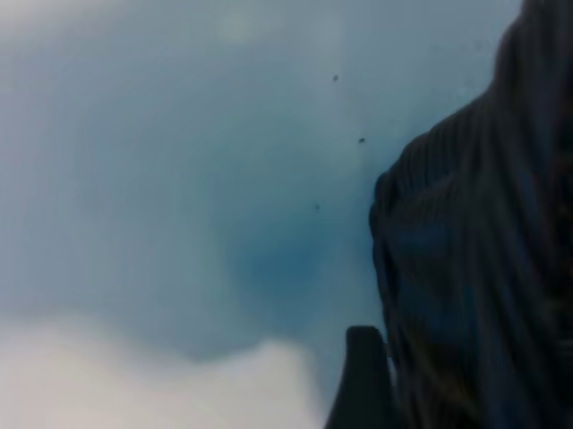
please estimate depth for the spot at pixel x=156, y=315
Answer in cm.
approx. 11.6 centimeters
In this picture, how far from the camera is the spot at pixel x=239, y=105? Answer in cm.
approx. 12.2 centimeters
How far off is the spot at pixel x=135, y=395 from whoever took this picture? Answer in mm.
approx. 115 millimeters
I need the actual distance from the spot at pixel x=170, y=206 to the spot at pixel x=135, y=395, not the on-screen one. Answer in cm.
approx. 4.7 centimeters
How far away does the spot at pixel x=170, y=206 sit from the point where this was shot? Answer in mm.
approx. 117 millimeters
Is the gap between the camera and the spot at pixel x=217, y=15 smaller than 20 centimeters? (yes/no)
yes
